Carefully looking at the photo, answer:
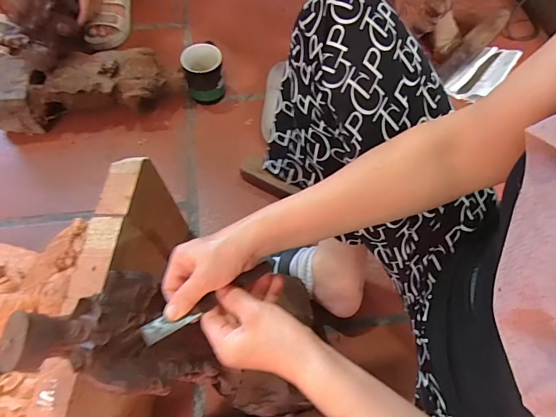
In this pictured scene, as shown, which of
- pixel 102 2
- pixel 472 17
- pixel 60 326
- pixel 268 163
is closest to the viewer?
pixel 60 326

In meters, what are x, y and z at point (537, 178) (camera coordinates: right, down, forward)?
(0.138, -0.016, 0.203)

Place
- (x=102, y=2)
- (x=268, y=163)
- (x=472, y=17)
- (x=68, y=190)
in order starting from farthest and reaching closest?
1. (x=472, y=17)
2. (x=102, y=2)
3. (x=68, y=190)
4. (x=268, y=163)

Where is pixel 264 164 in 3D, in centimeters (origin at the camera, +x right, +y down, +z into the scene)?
(-1.9, -6.5, 56.2)

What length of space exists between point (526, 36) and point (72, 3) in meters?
1.097

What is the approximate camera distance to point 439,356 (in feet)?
1.173

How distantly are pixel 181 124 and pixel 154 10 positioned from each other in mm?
583

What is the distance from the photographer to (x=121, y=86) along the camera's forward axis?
0.751 m

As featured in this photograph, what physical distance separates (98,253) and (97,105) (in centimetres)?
44.7

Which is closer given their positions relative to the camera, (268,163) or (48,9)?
(268,163)

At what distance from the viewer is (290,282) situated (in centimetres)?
54.4

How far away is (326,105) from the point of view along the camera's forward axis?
0.420 metres

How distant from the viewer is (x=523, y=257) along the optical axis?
17.9 cm

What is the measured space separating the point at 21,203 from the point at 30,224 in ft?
0.167

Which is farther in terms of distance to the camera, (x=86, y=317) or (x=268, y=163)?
(x=268, y=163)

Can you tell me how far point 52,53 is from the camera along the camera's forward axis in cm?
71.9

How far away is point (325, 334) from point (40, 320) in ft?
1.405

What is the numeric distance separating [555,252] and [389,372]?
1.616 feet

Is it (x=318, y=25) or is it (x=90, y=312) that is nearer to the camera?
(x=90, y=312)

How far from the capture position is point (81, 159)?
764 millimetres

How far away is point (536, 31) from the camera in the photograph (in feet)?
3.206

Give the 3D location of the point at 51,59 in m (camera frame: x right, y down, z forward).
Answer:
(-0.429, -0.283, 0.723)

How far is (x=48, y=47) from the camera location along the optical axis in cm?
71.8
